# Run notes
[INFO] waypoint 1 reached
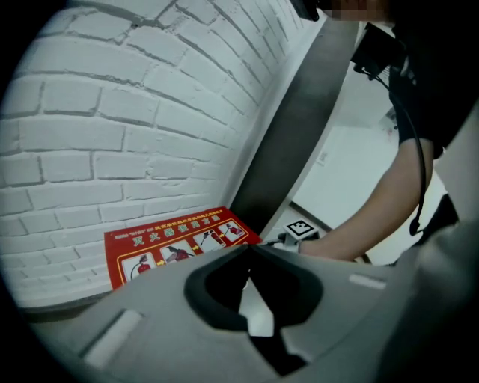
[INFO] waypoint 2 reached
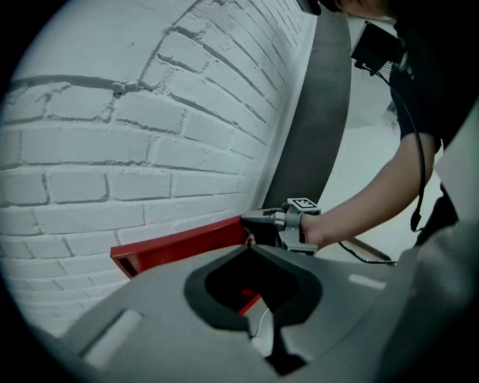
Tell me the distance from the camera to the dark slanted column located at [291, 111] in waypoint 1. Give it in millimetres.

370 mm from the camera.

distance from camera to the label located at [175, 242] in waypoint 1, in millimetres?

About 195 mm.

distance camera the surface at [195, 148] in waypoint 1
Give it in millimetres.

Approximately 285 mm.

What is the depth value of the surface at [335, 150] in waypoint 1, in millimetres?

It's about 2482 mm away.

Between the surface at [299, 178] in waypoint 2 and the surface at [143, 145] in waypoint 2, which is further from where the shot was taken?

Probably the surface at [299, 178] in waypoint 2.

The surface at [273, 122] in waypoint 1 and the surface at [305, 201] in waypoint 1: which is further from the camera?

It would be the surface at [305, 201] in waypoint 1.

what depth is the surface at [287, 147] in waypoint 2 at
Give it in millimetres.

That's 419 mm.

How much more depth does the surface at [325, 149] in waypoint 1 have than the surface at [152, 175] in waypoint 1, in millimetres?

2426 mm.

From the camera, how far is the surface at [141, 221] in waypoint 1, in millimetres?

Approximately 257 mm.

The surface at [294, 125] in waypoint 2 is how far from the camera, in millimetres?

Somewhere near 400 mm.

